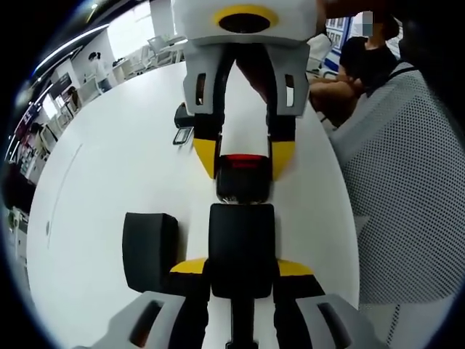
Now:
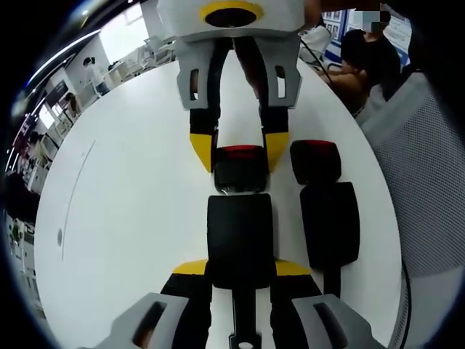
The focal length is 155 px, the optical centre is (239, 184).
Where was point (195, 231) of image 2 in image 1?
hidden
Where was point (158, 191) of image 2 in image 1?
[110, 196]
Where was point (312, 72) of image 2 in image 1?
hidden
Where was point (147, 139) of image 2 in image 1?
[113, 147]
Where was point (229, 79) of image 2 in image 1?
hidden
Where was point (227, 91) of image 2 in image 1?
hidden
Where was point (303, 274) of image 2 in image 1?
on the gripper
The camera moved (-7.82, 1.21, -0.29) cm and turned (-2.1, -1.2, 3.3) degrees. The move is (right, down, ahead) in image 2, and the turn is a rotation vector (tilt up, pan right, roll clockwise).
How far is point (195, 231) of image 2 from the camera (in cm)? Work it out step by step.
Match in image 1: hidden, so can't triangulate
Estimated depth ≈ 14.4 cm
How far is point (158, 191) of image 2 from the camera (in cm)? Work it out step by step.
Match in image 1: (110, 196)
Lens distortion: too large to triangulate
Estimated depth ≈ 16.6 cm
